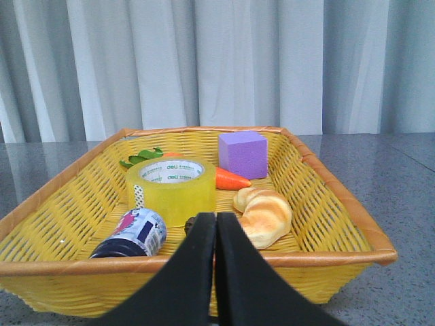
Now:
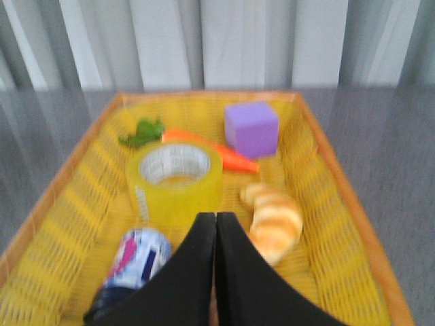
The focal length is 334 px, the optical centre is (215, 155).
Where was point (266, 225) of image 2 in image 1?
[256, 209]
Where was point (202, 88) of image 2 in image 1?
hidden
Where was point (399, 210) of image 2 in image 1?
[386, 214]
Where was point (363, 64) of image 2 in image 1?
[343, 116]
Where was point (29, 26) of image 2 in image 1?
[46, 85]
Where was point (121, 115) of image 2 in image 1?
[123, 144]
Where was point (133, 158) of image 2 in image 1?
[134, 167]
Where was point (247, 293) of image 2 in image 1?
on the gripper
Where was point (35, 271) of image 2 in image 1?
[35, 236]
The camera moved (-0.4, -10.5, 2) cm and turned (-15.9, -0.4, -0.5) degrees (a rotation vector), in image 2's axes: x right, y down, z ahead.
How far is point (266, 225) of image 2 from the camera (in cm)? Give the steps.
Same point in image 1: (256, 209)
Lens distortion: small
With the camera's turn undone = (256, 209) rotated by (15.9, 0.4, 0.5) degrees = (258, 116)
Disparity in y = 116 - 225 = -109 px
Pixels from centre = 116 - 155 = -39 px
Depth = (focal length · move down - pixels from centre · move ahead) / disparity = (334 · (-10.5) - (-39) · 2) / (-109) = (-3507 - (-78)) / (-109) = -3429 / (-109) = 31.5 cm
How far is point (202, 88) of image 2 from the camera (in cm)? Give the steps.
Same point in image 1: hidden, so can't triangulate
Depth by eye ≈ 72.7 cm
